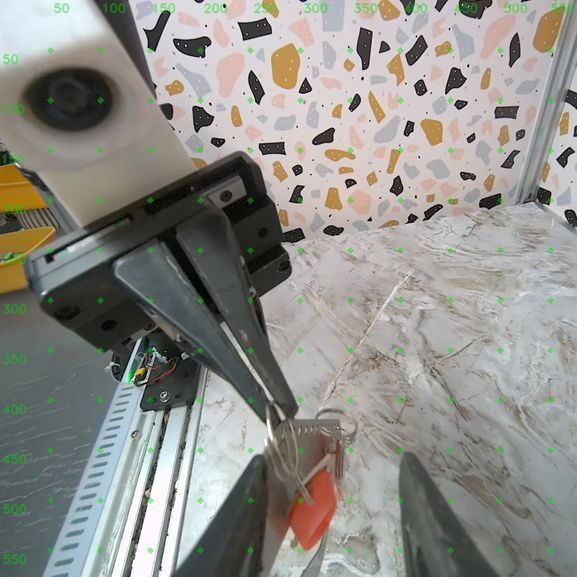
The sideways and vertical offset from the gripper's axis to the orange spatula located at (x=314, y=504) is 0.5 centimeters to the left and 2.2 centimeters down.
